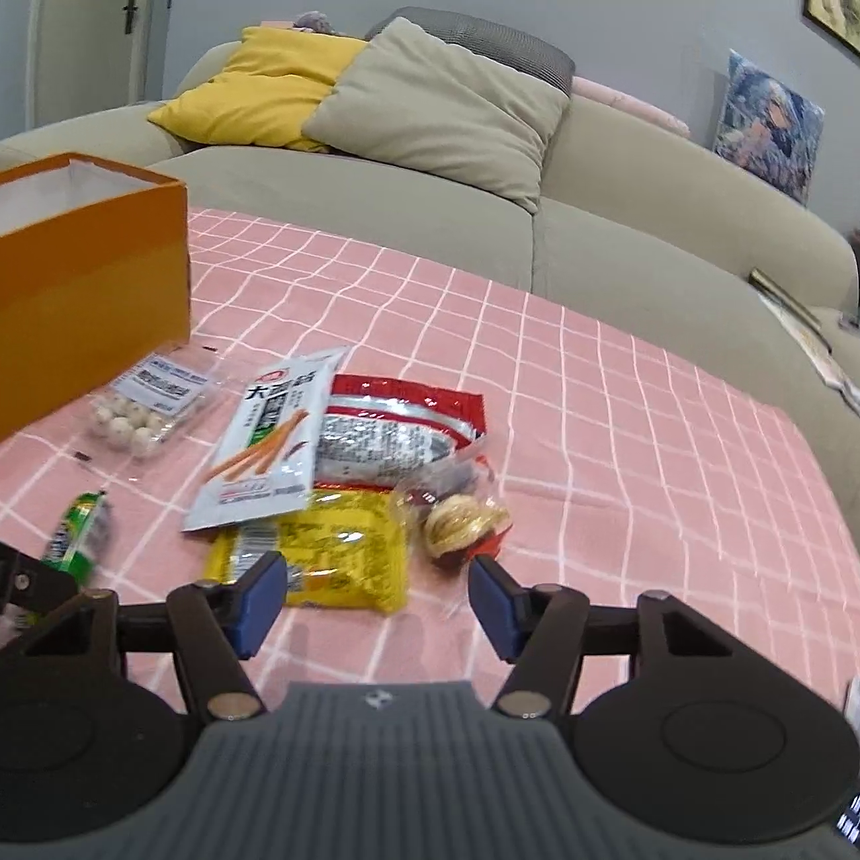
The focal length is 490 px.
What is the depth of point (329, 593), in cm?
19.3
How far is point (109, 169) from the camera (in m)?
0.285
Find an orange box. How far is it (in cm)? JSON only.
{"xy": [7, 294], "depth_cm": 18.7}
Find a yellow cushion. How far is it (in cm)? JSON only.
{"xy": [279, 76], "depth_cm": 80.4}
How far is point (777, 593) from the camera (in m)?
0.231
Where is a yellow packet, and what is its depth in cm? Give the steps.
Pixel: (341, 548)
Edge pixels: (214, 539), (405, 553)
Size in pixels = sqrt((405 - 214)**2 + (553 - 539)**2) = 192 px
Physical size ~ 8.4 cm
Depth = focal length * physical size / size in pixels = 490 * 8.4 / 192 = 21.4 cm
